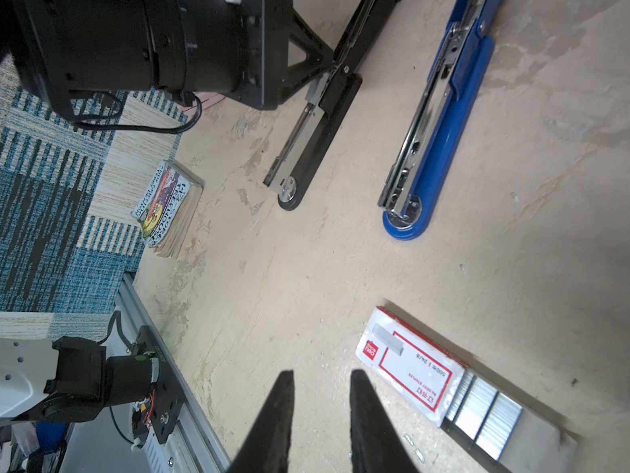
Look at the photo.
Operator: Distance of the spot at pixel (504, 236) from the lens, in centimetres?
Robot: about 17.0 cm
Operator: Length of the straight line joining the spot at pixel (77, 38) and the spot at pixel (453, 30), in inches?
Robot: about 9.0 in
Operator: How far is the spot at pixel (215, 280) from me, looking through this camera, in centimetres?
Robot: about 38.8 cm
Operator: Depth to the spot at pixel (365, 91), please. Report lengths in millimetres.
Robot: about 273 mm
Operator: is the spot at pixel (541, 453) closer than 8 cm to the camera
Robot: nope
